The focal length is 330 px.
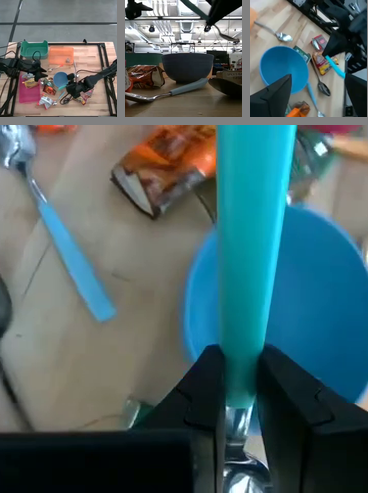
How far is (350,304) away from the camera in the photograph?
0.24 m

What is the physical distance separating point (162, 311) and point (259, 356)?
0.519 ft

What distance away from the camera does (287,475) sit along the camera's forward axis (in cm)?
7.4

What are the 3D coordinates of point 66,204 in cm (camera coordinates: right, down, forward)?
(-8.0, -7.2, 23.6)

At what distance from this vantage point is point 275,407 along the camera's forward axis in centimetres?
8.1

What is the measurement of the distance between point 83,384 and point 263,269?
0.599 ft

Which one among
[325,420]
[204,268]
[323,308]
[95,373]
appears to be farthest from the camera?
[323,308]

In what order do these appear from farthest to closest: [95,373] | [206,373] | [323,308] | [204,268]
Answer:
[323,308] → [95,373] → [204,268] → [206,373]

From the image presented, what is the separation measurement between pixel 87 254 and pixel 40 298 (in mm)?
42

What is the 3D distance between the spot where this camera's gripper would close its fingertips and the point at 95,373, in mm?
147

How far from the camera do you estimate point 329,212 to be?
31.6 cm

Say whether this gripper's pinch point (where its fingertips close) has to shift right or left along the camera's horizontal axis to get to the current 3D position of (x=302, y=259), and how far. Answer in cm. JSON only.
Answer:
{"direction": "right", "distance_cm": 6.9}

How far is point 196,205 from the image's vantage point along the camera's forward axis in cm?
26.8

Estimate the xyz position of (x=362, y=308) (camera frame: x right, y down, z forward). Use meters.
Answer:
(0.132, 0.000, 0.234)

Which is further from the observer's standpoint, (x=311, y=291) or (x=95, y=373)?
(x=311, y=291)

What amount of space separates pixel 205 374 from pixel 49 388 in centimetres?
16.8

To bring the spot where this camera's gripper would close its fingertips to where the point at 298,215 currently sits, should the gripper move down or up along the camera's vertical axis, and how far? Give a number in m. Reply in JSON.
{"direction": "up", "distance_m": 0.080}

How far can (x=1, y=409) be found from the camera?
20.9 centimetres

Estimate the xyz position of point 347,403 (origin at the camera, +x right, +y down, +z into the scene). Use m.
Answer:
(0.034, 0.020, 0.067)

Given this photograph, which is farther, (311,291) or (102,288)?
(311,291)

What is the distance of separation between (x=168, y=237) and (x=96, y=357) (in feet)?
0.34

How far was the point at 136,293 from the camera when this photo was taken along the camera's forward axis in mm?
244

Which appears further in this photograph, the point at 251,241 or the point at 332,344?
the point at 332,344

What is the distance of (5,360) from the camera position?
0.21 meters

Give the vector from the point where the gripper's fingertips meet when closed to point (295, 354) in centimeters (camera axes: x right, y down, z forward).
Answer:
(6.9, 1.9, 15.2)

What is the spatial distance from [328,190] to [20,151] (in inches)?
10.53

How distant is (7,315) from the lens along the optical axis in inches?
8.35
